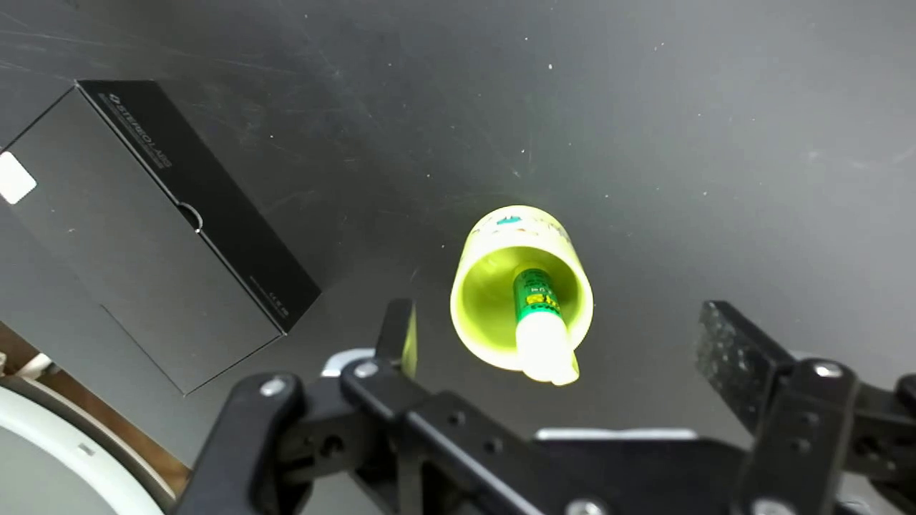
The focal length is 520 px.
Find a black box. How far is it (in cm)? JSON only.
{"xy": [125, 197], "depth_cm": 33.7}
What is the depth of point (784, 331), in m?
0.416
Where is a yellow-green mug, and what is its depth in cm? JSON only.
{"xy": [517, 237], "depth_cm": 31.7}
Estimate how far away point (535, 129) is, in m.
0.379
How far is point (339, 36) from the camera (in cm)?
36.8
